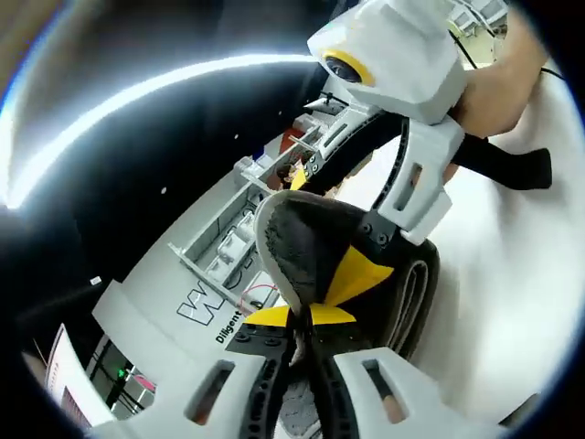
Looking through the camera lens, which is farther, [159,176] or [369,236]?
[159,176]

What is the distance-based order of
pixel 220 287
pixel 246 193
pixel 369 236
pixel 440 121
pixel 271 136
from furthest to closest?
1. pixel 271 136
2. pixel 246 193
3. pixel 220 287
4. pixel 369 236
5. pixel 440 121

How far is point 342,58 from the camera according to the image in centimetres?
6.9

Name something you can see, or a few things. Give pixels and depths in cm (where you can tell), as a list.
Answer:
- white table (512, 302)
- dark grey towel (306, 248): 11.5 cm

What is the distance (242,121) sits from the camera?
9.662ft

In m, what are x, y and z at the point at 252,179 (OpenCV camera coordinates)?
(-0.628, -0.569, 2.722)

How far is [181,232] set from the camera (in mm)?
2596

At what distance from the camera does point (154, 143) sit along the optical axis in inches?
65.28

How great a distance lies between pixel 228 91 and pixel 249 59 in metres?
0.588

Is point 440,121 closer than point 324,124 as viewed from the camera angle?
Yes

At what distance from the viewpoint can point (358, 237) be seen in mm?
104

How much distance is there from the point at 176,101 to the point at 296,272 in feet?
8.001

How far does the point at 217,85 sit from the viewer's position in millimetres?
1963

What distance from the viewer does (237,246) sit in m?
2.172

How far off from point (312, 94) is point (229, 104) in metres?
3.039

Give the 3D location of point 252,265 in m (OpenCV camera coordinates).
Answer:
(-0.636, 0.687, 2.738)

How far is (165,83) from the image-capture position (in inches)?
44.09

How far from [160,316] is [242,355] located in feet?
9.183
